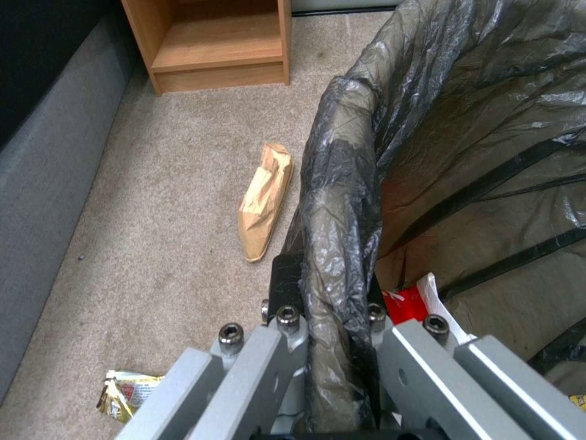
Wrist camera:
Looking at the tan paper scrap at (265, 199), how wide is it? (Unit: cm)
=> Looks like 7.5 cm.
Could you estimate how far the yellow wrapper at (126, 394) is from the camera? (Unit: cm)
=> Looks like 44.2 cm.
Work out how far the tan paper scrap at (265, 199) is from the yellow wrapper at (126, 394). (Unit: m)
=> Somewhere around 0.325 m.
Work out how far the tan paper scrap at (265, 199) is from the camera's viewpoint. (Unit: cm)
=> About 57.4 cm from the camera.
